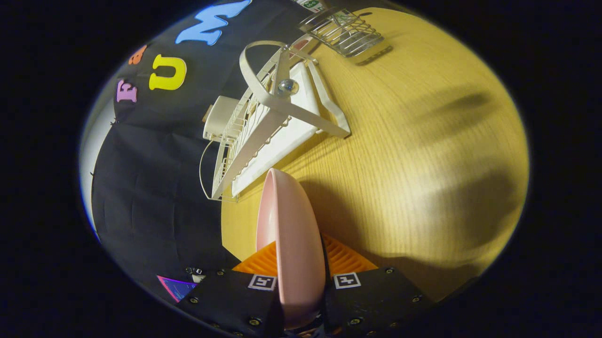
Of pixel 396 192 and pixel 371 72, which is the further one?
pixel 371 72

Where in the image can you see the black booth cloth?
[155, 179]

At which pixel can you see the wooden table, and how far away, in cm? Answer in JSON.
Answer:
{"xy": [423, 150], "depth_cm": 8.6}

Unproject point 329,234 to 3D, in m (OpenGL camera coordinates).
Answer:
(0.024, -0.069, -0.143)

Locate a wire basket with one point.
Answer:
(345,31)

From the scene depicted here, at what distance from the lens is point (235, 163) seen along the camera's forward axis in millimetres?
173

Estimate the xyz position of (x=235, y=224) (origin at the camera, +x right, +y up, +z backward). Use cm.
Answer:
(-20.7, -16.8, -40.3)

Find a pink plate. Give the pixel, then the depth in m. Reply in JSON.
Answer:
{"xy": [294, 235], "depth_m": 0.081}

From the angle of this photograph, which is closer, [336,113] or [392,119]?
[392,119]

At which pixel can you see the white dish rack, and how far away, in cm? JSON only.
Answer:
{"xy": [268, 126], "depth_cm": 11.5}

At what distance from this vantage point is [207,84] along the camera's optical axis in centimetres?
52.0

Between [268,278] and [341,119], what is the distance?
0.540ft

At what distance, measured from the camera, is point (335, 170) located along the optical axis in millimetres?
153

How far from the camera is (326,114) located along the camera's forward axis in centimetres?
16.7

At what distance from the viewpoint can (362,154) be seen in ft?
0.426

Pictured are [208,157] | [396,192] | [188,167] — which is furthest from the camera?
[208,157]

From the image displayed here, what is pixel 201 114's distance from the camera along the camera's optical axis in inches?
28.14

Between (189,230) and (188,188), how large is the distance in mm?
344

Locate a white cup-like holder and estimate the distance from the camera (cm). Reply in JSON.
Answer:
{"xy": [218, 117], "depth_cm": 47.2}

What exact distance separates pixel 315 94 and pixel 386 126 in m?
0.118

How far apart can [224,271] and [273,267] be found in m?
0.033

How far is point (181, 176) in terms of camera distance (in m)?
0.829

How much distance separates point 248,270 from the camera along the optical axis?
3.01 inches
